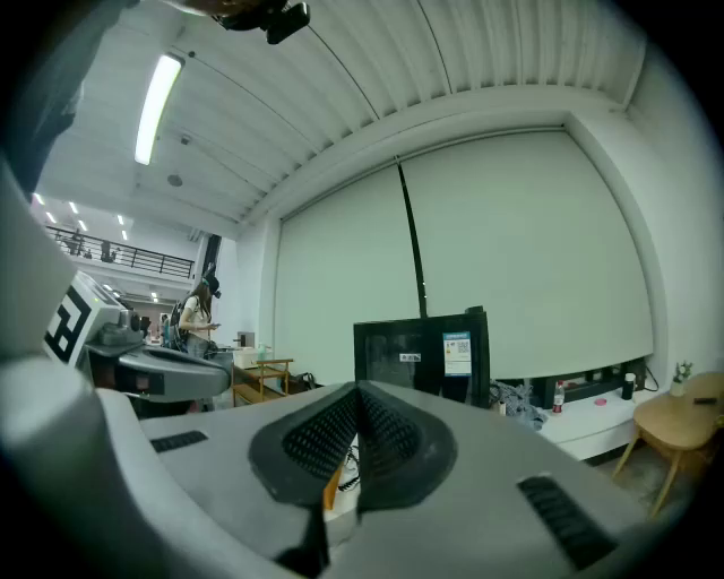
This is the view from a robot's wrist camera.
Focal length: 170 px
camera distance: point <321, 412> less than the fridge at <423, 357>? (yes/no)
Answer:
yes
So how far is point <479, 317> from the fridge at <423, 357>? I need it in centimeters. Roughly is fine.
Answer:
about 17 cm
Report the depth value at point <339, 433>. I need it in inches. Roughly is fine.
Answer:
about 3 in
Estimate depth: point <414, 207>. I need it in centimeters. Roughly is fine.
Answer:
about 127 cm
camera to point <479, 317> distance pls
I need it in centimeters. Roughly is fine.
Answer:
about 36 cm
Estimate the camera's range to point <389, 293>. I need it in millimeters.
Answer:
about 1264 mm
